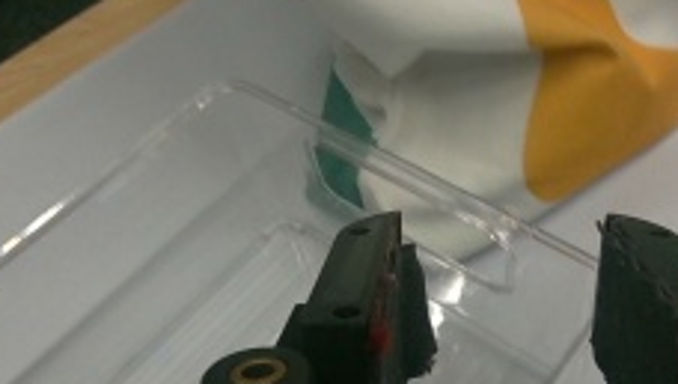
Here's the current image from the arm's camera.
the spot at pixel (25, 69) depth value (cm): 44
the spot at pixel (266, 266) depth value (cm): 28
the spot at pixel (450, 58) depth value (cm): 23
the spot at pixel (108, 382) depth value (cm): 26
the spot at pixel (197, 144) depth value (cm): 34
